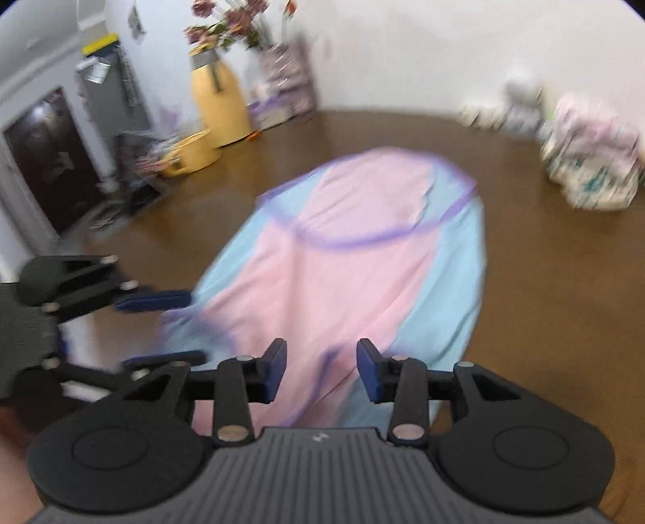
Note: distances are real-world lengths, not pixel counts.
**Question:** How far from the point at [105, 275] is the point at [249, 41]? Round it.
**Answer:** The point at [249, 41] and the point at [105, 275] sit about 90 cm from each other.

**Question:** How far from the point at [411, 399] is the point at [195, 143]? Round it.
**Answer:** The point at [195, 143] and the point at [411, 399] sit about 76 cm from each other.

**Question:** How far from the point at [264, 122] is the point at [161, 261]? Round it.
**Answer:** The point at [161, 261] and the point at [264, 122] sit about 59 cm from each other.

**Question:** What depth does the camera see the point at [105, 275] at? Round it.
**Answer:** Seen from the camera, the point at [105, 275] lies at a depth of 18 cm.

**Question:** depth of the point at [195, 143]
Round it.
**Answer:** Along the camera's viewing axis, the point at [195, 143] is 65 cm out.

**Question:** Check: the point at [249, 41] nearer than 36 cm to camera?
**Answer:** nope

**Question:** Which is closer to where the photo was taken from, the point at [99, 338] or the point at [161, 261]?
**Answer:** Looking at the point at [99, 338] and the point at [161, 261], the camera sits closer to the point at [99, 338].

